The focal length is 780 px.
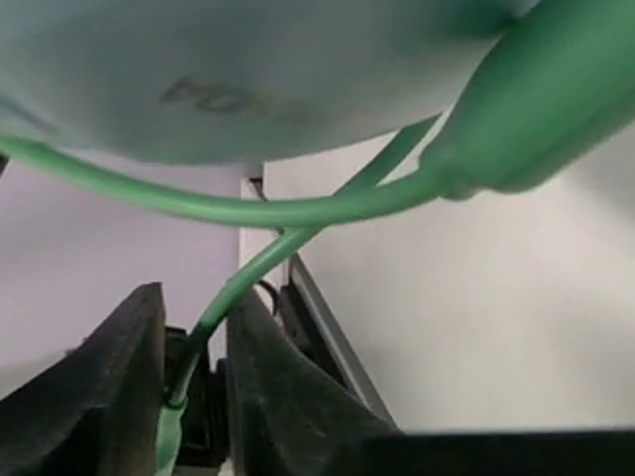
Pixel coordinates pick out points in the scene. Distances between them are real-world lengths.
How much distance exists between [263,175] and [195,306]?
20.4 cm

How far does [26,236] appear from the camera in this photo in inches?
28.08

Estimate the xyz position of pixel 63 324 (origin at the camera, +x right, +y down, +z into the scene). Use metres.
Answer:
(-0.255, 0.087, 0.758)

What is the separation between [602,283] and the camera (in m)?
0.211

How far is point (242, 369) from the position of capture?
101 mm

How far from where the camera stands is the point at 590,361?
21.9cm

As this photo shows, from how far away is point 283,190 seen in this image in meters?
0.582

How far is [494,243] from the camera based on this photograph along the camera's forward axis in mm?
268

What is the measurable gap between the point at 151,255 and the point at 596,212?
59.3 cm

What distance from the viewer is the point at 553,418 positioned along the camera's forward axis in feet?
0.790

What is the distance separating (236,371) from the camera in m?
0.100

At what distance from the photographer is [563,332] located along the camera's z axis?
0.232 metres

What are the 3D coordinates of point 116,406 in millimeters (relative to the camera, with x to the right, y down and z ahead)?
(-23, 19, 87)

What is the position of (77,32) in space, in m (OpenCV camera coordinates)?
(-0.021, -0.018, 0.065)

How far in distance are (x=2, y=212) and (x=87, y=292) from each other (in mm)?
117

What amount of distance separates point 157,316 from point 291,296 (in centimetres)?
42.0

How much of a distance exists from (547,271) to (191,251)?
1.836 feet
